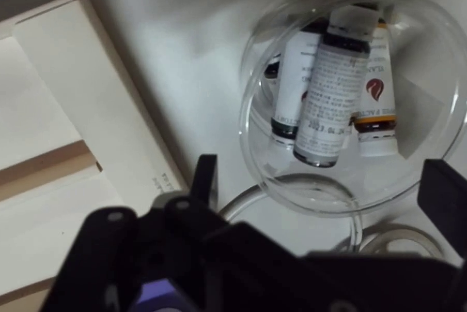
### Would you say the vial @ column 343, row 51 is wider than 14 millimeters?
Yep.

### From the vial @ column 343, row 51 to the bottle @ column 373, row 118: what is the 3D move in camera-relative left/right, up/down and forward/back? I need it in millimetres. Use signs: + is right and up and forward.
(27, -30, 39)

